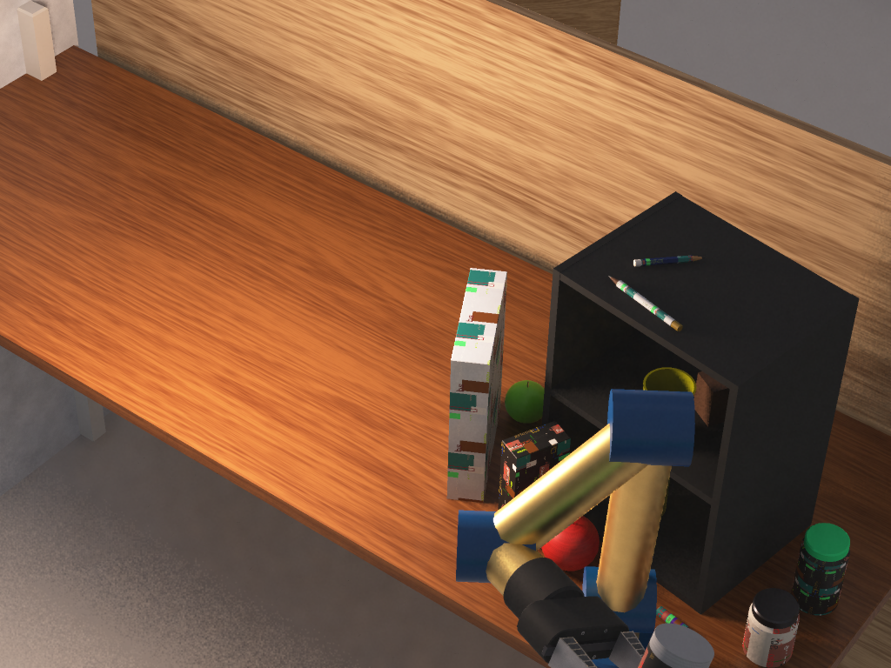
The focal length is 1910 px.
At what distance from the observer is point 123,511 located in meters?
4.048

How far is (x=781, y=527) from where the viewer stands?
2681mm

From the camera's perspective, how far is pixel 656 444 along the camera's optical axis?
2122 millimetres

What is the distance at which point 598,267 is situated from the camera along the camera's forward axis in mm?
2513

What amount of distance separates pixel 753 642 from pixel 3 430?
6.492 feet

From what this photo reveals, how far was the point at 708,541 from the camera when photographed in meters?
2.535

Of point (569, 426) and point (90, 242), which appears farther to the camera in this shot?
point (90, 242)

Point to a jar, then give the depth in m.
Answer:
(820, 569), 2.562 m

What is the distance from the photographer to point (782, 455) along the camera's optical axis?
8.374 ft

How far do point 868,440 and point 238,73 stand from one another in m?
1.363

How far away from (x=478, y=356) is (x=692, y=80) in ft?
1.943

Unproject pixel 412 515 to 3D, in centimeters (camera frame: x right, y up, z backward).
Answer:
(-4.8, -26.2, -275.6)

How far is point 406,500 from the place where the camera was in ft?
9.114

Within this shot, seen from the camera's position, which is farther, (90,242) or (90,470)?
(90,470)

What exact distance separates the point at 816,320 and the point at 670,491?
1.472 feet

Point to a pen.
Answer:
(647,304)

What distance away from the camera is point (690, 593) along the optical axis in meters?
2.639

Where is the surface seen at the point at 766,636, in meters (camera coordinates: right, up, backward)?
(0.422, -0.398, -2.513)

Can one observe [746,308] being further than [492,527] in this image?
Yes
